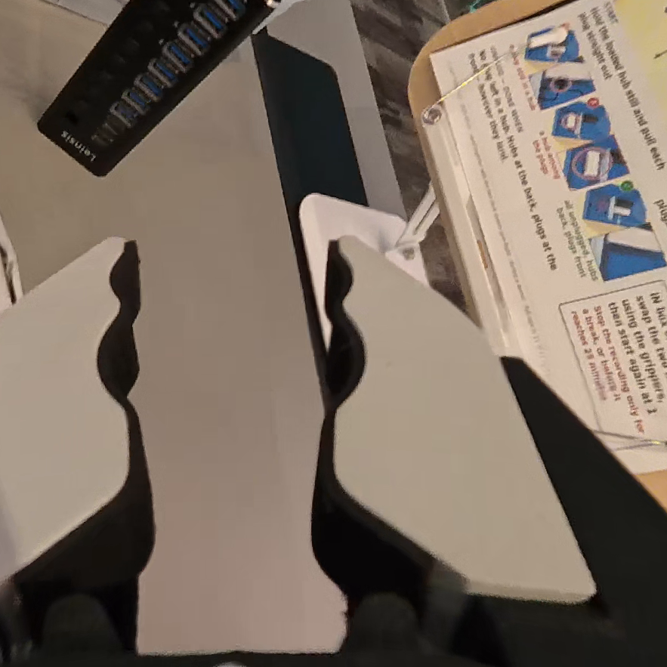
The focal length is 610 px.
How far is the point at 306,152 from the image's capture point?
0.531 meters

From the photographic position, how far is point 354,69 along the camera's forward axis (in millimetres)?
645

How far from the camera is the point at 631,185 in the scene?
1.224 feet

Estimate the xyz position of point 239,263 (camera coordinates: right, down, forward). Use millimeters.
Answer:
(-72, -53, 428)

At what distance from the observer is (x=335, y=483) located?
0.251 ft

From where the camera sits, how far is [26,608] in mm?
62

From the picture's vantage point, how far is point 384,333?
0.102m

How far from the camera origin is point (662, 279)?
1.185 feet

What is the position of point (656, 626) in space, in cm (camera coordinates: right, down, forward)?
(3.0, 2.8, 6.8)

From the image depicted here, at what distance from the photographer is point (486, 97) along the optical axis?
404 millimetres

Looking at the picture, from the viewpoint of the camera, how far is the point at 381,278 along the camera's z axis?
0.115 m
